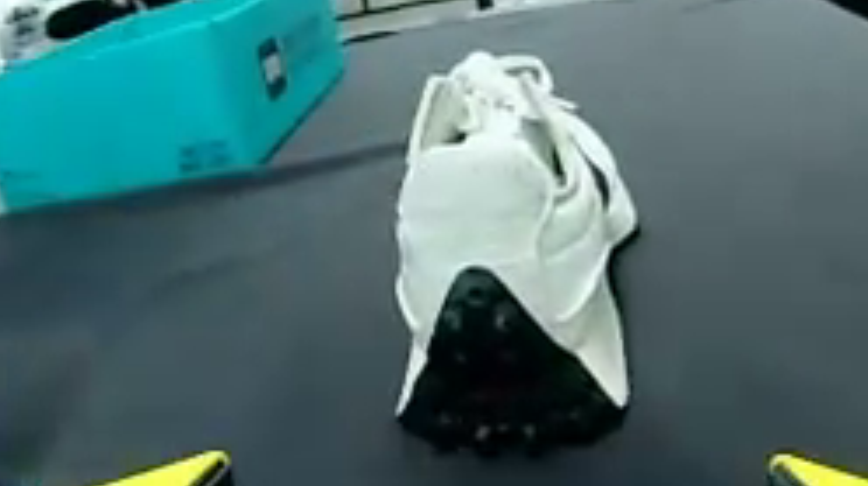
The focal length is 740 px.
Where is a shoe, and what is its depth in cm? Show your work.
Location: (516, 215)
Opposite edges: (402, 250), (611, 258)
Apparent size = √((611 - 402)² + (258 - 250)²) = 209 px
Physical size ≈ 7.7 cm
Distance = focal length · physical size / apparent size = 740 · 7.7 / 209 = 27.3 cm
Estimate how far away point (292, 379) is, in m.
0.332
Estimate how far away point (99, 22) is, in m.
2.706
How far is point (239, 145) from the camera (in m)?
0.608
